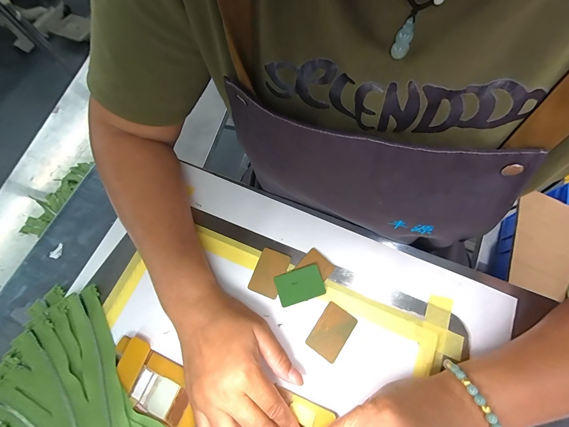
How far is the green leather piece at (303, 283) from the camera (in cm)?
29.5
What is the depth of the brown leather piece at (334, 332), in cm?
27.7
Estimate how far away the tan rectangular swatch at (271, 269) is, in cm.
30.3
